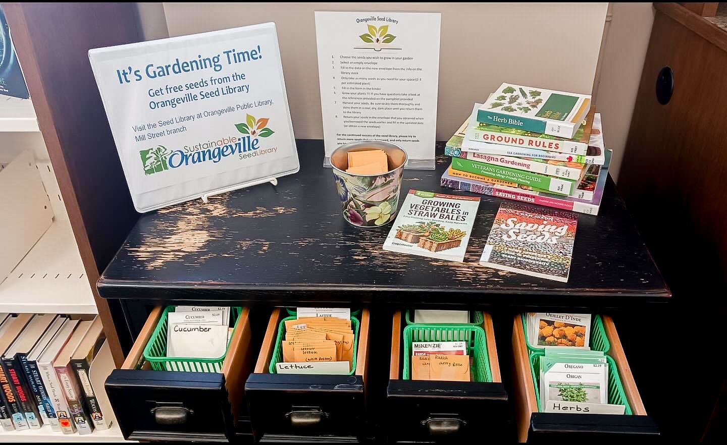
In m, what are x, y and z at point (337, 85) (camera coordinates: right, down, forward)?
(-0.05, -0.29, 1.22)

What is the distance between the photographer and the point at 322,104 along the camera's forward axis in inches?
49.1

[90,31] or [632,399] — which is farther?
[90,31]

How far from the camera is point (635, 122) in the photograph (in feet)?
4.84

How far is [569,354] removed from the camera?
976mm

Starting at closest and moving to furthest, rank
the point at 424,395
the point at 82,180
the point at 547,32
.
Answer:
1. the point at 424,395
2. the point at 82,180
3. the point at 547,32

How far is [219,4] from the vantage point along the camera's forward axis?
51.8 inches

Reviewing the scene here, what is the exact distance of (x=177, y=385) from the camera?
92cm

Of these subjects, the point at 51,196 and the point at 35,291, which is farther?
the point at 51,196

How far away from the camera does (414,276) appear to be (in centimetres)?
98

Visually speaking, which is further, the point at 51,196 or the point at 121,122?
the point at 51,196

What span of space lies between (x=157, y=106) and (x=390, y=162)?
454 mm

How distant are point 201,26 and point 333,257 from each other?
682 mm

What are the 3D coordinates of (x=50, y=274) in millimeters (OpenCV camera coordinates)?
(-684, 113, 1269)

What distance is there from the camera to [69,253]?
1.33 meters

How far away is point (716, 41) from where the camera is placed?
1086 millimetres

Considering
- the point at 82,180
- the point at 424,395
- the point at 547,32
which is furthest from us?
the point at 547,32

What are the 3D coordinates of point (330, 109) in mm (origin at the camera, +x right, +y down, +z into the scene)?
(-71, -244, 1250)

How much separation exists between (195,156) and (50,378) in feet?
1.89

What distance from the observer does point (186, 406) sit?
963mm

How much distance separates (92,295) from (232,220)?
13.3 inches

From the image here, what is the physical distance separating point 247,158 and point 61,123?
0.35 meters

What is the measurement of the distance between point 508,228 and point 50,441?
1144 millimetres
